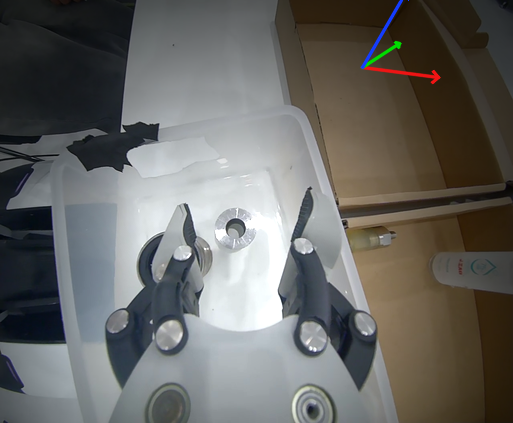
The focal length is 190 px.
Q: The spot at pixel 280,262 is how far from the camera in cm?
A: 22.1 centimetres.
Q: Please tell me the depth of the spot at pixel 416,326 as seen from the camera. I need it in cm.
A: 20.8 centimetres.
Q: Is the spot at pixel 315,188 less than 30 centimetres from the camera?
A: Yes.
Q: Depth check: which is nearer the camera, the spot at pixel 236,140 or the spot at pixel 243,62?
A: The spot at pixel 236,140.
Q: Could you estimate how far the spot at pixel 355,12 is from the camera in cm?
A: 27.5 centimetres.
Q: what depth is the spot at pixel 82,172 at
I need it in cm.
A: 15.3 centimetres.
